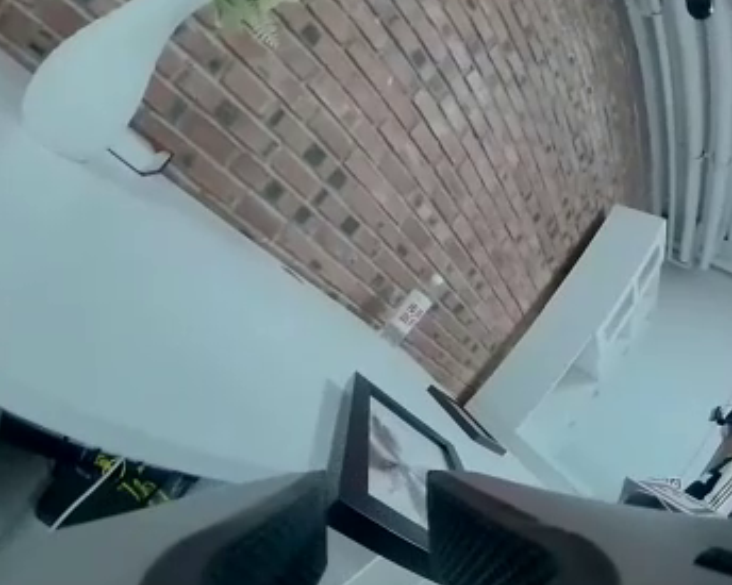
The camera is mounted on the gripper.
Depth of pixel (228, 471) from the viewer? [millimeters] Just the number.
118
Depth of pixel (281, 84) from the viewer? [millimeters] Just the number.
580
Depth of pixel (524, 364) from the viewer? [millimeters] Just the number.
1253
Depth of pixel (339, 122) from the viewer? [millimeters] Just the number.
668
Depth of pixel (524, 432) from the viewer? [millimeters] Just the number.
1203
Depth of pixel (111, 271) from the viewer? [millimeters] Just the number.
173
